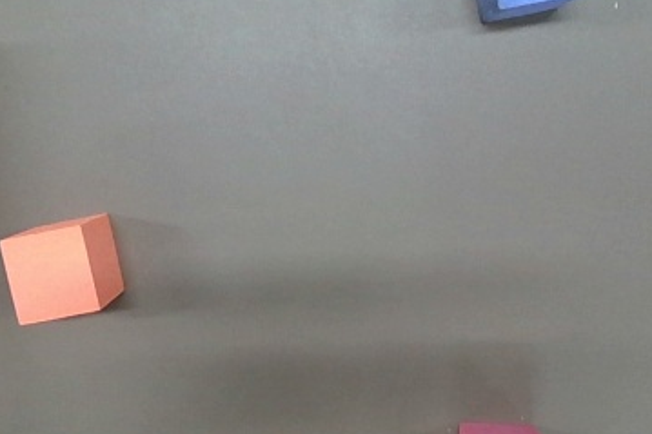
Please work out how wide the orange cube is.
(A) 0.078 meters
(B) 0.155 meters
(C) 0.039 meters
(D) 0.312 meters
Answer: A
